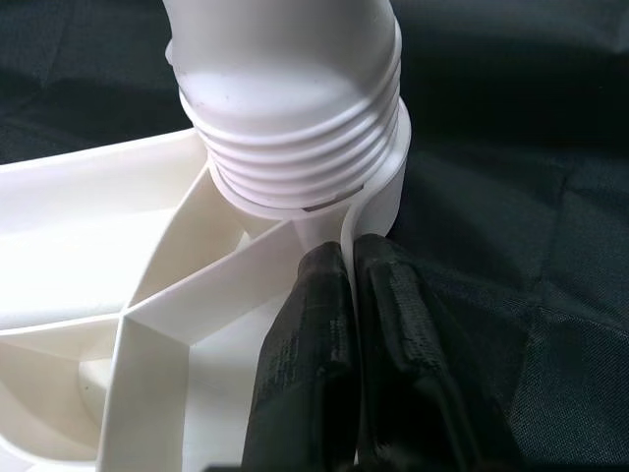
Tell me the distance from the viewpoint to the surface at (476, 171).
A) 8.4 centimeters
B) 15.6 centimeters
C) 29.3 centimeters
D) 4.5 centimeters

B) 15.6 centimeters

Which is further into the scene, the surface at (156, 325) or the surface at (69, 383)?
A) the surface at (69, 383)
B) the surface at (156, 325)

A) the surface at (69, 383)

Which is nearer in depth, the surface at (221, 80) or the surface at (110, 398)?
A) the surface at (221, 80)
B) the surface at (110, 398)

A) the surface at (221, 80)

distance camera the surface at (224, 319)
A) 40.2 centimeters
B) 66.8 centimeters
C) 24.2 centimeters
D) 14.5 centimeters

D) 14.5 centimeters

